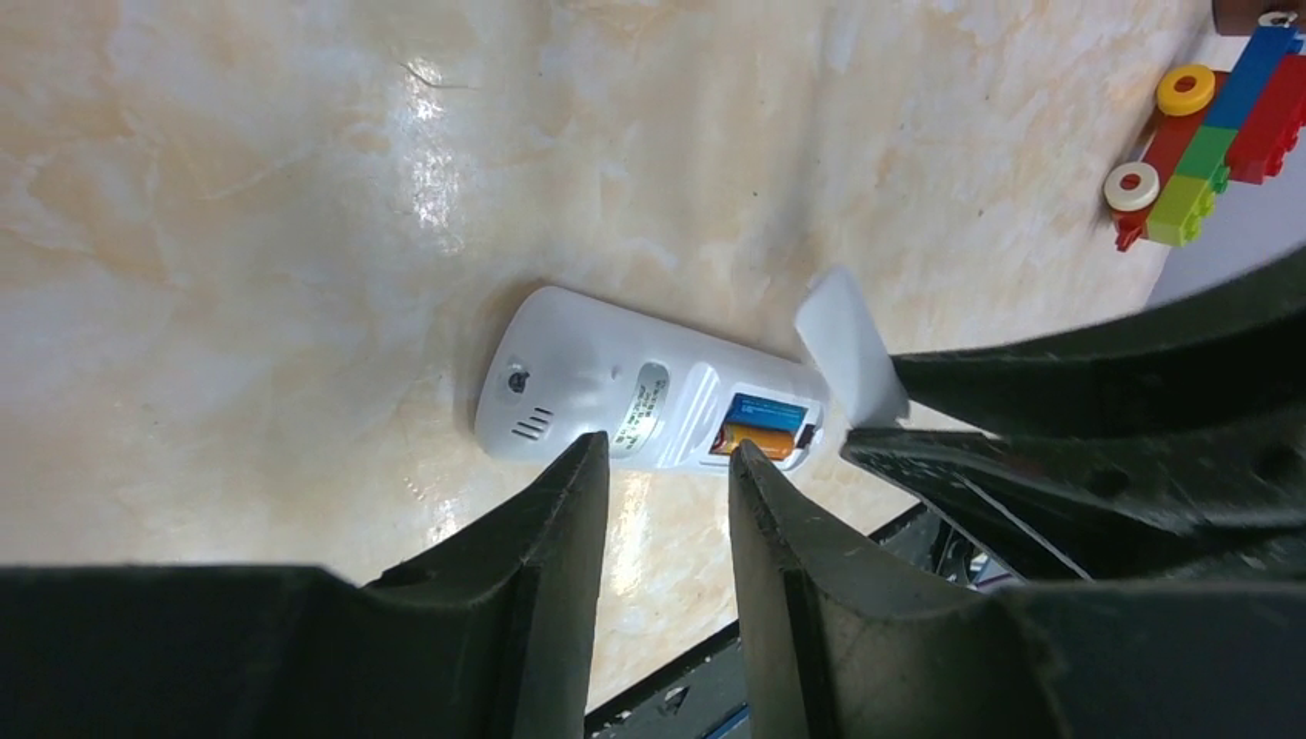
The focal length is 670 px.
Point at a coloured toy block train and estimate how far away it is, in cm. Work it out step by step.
Position in the image: (1231, 114)
Opposite edges: (1163, 77), (1246, 182)
Size in pixels = √((1246 − 1163)² + (182 − 77)²) = 134 px
Real size ≈ 8.0 cm
Depth = focal length × real size ÷ size in pixels = 670 × 8.0 ÷ 134 = 40.0 cm
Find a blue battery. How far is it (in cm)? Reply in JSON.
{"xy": [755, 411], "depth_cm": 21.4}
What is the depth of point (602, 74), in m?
0.153
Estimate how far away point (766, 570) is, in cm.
8.7
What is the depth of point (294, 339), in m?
0.131
